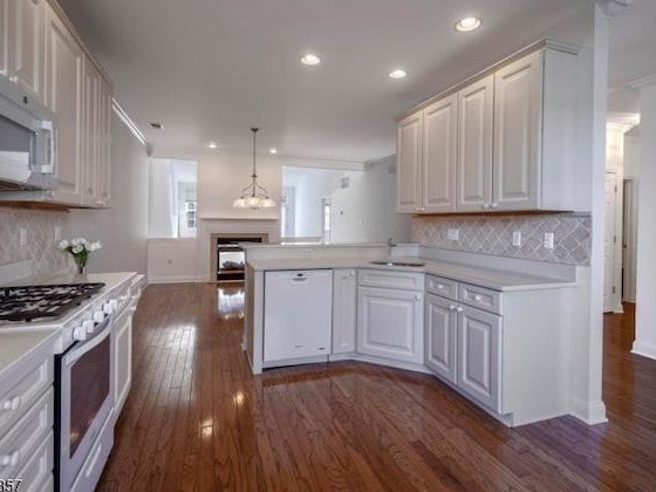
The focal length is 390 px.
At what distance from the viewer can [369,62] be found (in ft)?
10.5

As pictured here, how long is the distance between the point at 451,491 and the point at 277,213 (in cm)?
666

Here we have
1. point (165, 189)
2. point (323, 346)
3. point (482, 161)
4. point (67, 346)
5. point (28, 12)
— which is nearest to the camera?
point (67, 346)

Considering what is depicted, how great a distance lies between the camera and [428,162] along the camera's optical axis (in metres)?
3.43

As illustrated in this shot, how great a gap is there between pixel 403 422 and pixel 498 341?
2.50 feet

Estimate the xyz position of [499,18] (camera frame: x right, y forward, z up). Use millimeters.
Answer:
(1087, 2446, 1444)

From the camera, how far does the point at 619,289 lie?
5.26 m

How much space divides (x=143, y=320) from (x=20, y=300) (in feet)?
11.0

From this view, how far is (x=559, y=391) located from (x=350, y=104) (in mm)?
3385

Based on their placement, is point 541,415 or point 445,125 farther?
point 445,125

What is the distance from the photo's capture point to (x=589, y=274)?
2.36 metres

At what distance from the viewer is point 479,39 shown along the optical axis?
2734 mm

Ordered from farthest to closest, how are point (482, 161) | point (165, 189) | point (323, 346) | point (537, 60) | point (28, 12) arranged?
point (165, 189) > point (323, 346) > point (482, 161) > point (537, 60) > point (28, 12)

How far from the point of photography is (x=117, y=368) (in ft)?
7.20

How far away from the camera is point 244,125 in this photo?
5.42 m

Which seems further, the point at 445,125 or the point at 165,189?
the point at 165,189

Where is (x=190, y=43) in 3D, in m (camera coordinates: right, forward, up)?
(-1.01, 2.87, 1.49)

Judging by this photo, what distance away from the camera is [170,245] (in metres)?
7.58

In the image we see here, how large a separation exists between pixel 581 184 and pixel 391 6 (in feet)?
5.26

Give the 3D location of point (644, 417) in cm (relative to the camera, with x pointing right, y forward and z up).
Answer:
(201, 244, -109)

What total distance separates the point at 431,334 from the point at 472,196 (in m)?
1.11

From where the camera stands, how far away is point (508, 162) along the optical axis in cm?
259

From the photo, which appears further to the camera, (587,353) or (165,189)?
(165,189)
